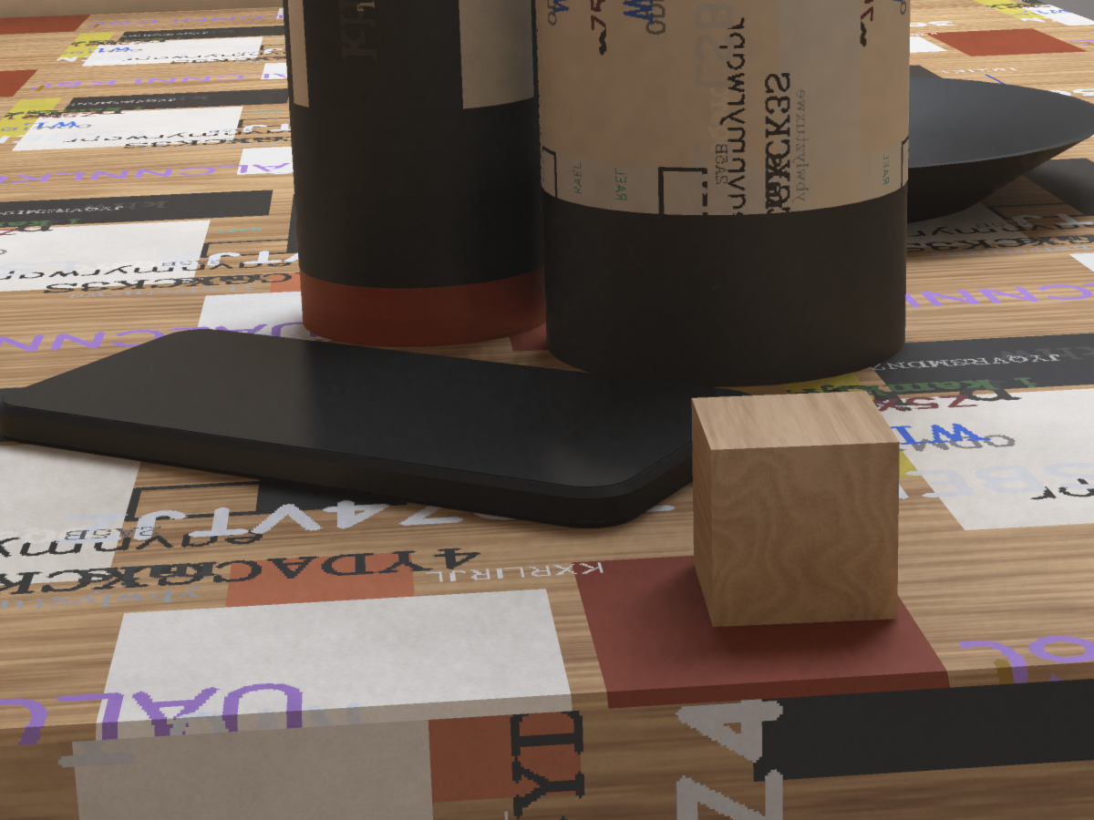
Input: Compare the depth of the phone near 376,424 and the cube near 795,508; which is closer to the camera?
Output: cube
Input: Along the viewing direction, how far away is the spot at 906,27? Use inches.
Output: 21.0
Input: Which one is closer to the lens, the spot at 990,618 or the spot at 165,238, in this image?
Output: spot at 990,618
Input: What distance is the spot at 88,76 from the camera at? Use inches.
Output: 42.0
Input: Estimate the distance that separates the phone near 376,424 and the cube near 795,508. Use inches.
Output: 4.9
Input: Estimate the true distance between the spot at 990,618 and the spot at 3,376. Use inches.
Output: 10.6
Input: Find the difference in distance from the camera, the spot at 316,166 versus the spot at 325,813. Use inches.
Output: 8.2
